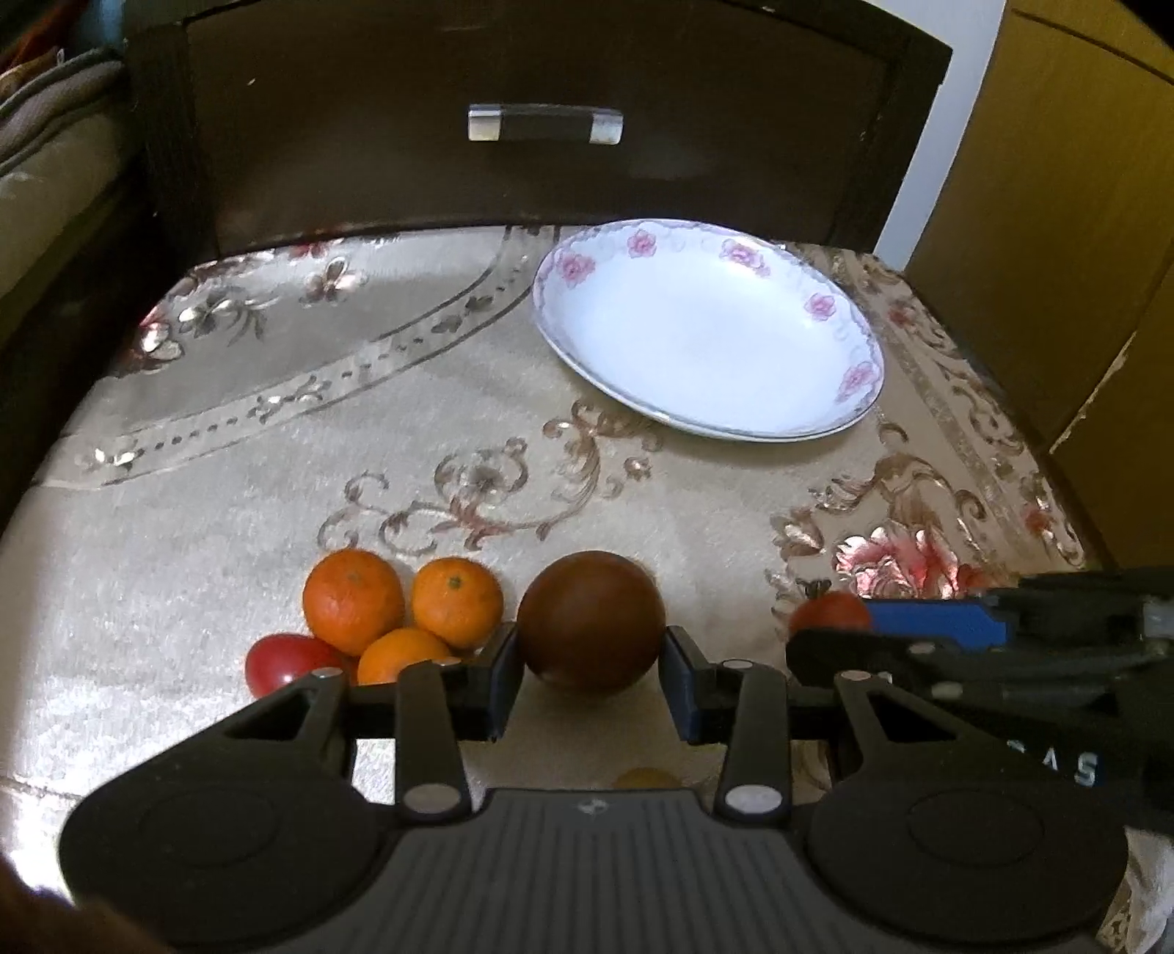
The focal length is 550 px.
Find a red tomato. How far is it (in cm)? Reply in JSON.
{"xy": [283, 657], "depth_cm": 13.9}
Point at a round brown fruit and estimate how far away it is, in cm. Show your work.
Position in the image: (593, 610)
Edges: (520, 607), (662, 636)
Span in the image = sqrt((662 - 520)^2 + (636 - 607)^2) = 145 px
Actual span ≈ 3.7 cm
Depth = focal length * actual span / span in the image = 550 * 3.7 / 145 = 14.0 cm
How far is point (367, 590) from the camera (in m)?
0.158
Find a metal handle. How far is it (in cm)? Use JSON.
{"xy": [491, 120], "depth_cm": 24.8}
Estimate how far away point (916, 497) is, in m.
0.237
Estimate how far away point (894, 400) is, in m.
0.278
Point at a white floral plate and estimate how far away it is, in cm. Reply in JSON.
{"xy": [698, 326], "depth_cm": 28.1}
